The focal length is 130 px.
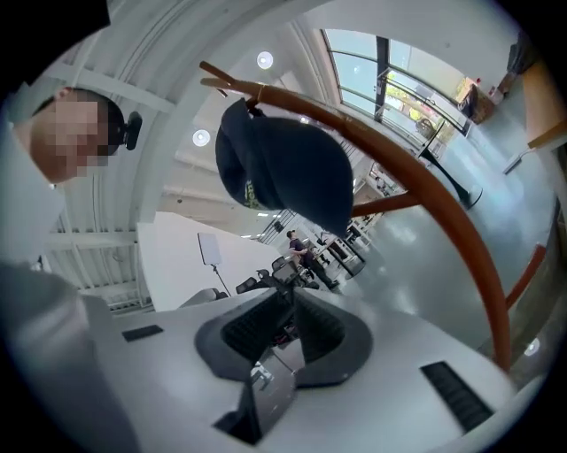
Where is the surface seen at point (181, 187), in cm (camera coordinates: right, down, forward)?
(-423.7, -146.3, 463.5)

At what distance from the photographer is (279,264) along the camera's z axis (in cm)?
245.9

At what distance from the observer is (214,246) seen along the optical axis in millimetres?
1632

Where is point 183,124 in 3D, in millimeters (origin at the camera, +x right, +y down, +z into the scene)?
(-1016, -1001, 982)

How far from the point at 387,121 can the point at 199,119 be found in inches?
245.25

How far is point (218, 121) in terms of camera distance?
3.65 m

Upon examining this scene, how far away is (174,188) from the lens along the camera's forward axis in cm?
448.1

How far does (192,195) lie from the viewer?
523.4cm

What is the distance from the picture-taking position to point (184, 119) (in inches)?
37.63

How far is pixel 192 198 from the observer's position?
5.35m

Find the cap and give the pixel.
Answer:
(284, 168)

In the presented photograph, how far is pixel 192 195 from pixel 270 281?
5.44m

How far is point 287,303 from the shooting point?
166.2cm
